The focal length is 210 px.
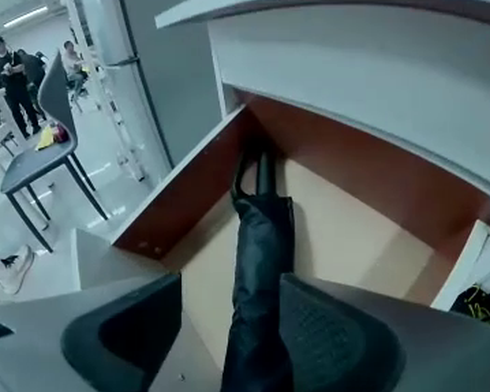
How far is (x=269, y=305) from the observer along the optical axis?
0.195m

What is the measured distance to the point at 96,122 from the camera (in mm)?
2059

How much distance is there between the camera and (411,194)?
0.157m

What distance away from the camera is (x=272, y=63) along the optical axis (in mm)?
161

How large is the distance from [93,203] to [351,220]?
109.2cm

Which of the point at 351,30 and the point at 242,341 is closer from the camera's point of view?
the point at 351,30

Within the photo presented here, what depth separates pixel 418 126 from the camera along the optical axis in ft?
0.331

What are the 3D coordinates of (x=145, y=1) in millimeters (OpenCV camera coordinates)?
(-244, -473, 346)

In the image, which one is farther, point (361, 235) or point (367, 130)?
point (361, 235)

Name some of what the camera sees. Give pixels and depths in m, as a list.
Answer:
- open brown drawer (358,224): 0.233 m
- dark folded umbrella (259,265): 0.210 m

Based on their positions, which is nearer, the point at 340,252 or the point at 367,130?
the point at 367,130

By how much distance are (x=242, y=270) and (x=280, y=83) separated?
191mm

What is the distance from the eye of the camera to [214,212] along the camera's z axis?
0.336m

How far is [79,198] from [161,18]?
1390 millimetres

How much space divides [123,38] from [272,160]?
47.4 centimetres

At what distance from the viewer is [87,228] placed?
3.104 feet

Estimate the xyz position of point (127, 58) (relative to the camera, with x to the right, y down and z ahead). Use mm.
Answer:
(-294, -341, 403)

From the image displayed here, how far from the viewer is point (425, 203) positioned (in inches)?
5.90
